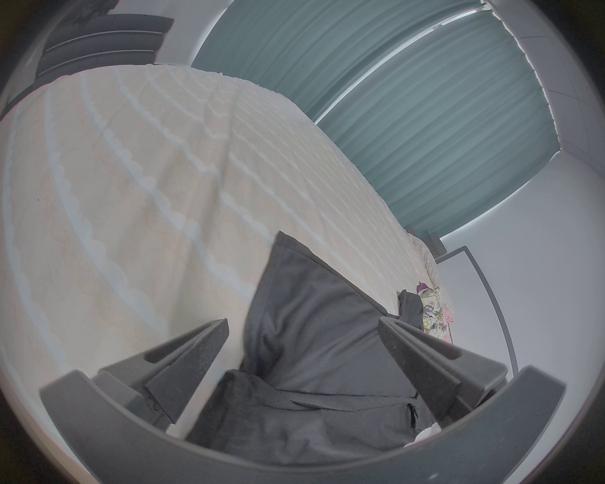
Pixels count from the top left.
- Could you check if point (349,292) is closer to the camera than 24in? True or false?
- True.
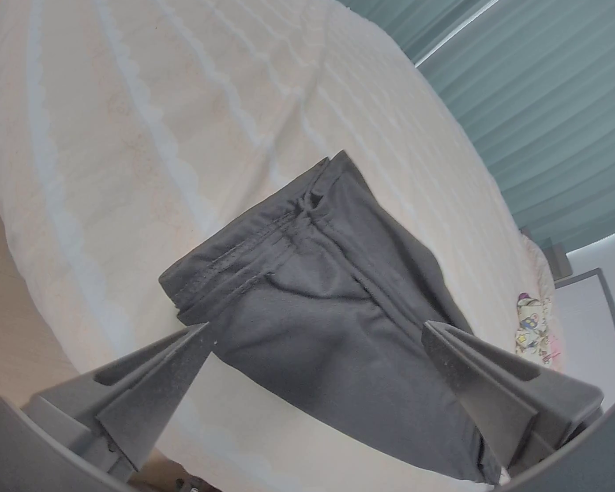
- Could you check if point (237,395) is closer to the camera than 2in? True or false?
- False.
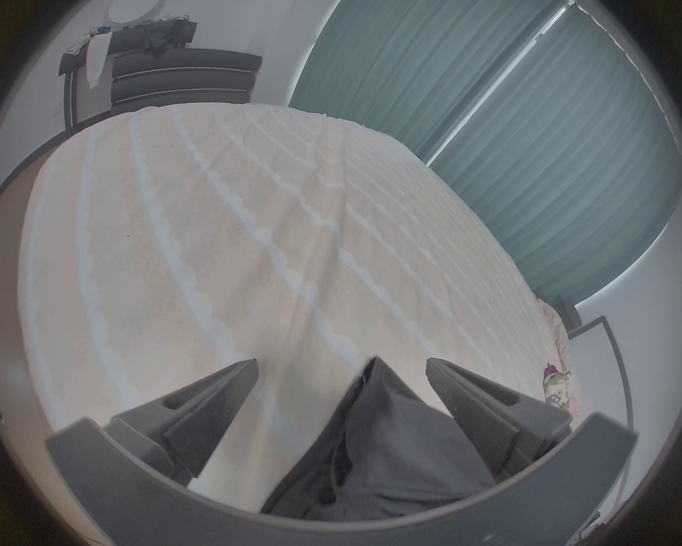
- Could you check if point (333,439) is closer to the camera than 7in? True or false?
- True.
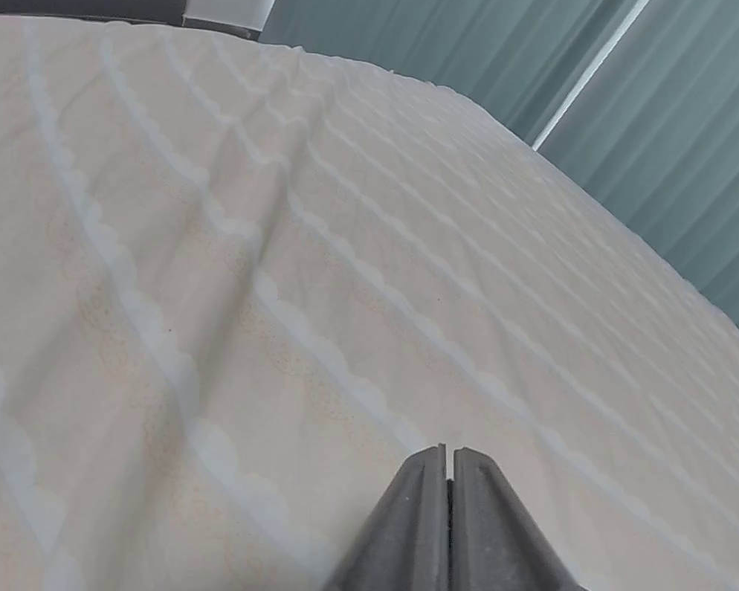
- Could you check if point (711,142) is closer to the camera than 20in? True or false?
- False.
